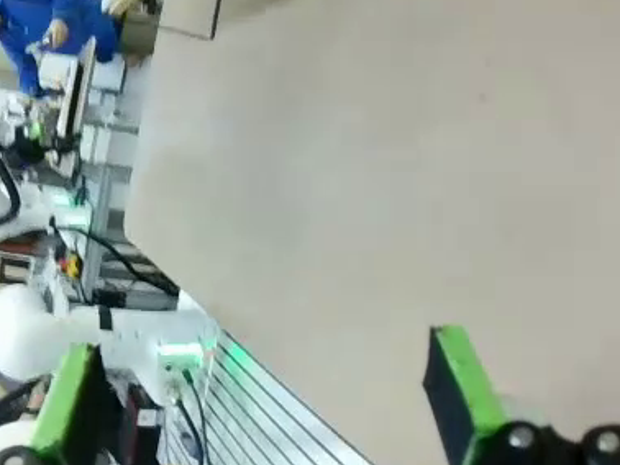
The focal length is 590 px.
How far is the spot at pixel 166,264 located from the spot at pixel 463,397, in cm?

I get 82.6cm.

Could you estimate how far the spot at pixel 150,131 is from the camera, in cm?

About 112.0cm.

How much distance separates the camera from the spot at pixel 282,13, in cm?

Looks like 63.9cm.

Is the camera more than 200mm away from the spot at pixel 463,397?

no

